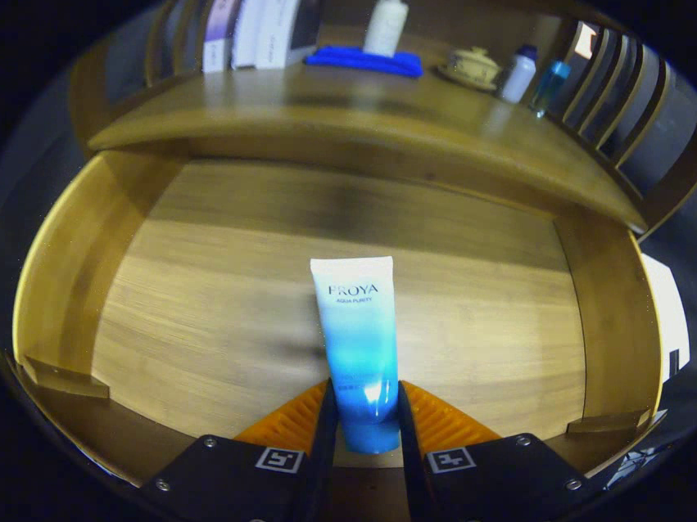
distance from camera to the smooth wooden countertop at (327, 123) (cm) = 13
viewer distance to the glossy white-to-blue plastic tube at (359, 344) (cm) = 11
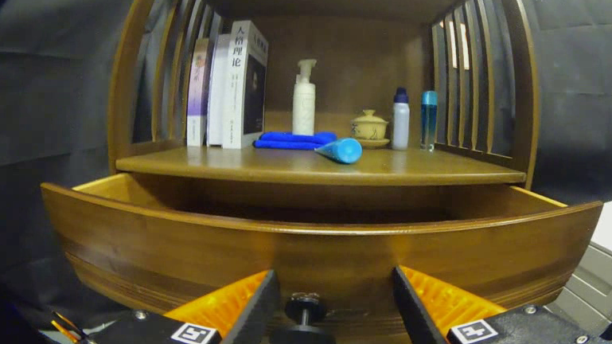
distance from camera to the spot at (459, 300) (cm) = 9
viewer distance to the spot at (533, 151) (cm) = 22
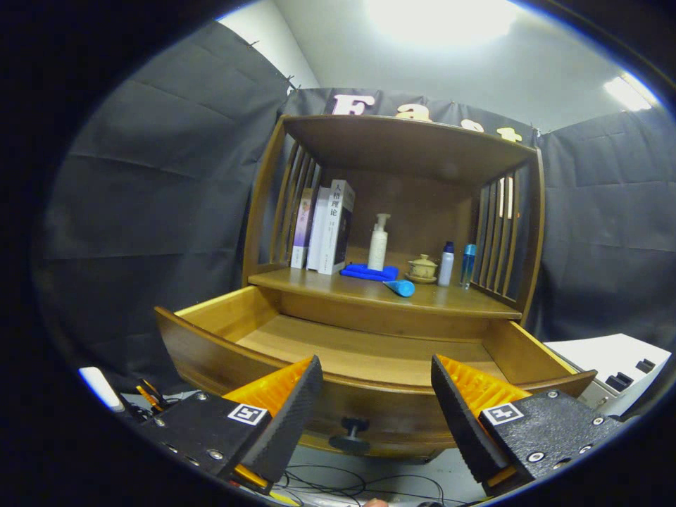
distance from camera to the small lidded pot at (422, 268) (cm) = 55
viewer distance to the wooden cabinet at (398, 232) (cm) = 68
